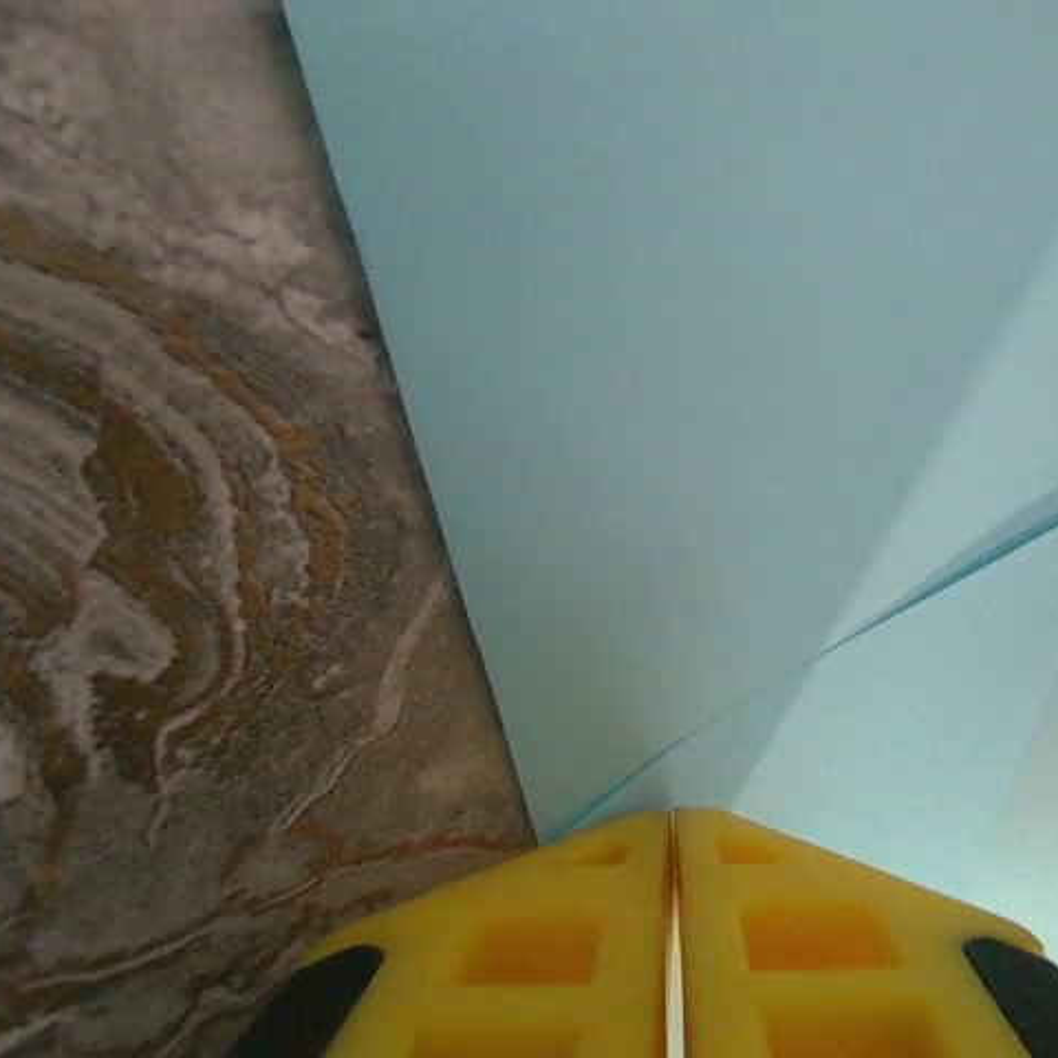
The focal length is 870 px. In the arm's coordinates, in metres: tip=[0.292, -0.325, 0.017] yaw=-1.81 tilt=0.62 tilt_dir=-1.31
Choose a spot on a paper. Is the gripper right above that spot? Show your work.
Paper: pixel (743, 281)
Where the gripper would land: (660, 850)
Error right in the picture: about 0.008 m
Error up in the picture: about 0.060 m
Picture right, in the arm's axes = (cos(yaw), sin(yaw)) = (cos(-1.81), sin(-1.81)) = (-0.237, -0.972)
Picture up, in the arm's axes = (-sin(yaw), cos(yaw)) = (0.972, -0.237)
Move = error right * picture right + error up * picture up = 0.008 * (-0.237, -0.972) + 0.060 * (0.972, -0.237) = (0.056, -0.022) m
Goal = tip + move = (0.292, -0.325) + (0.056, -0.022) = (0.348, -0.347) m
Length of the move = sqrt(0.056^2 + (-0.022)^2) = 0.060 m
Lined up (within 0.02 m)? 0.060 >= 0.02, so no
